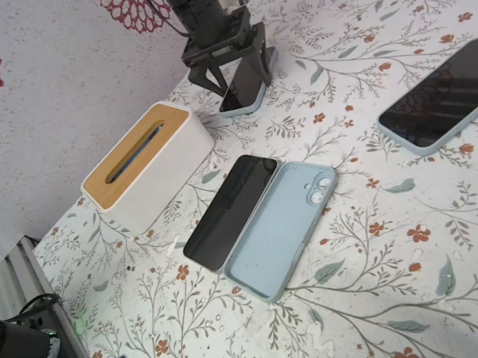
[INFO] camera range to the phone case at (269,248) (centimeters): 31.4
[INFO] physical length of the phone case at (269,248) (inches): 6.1
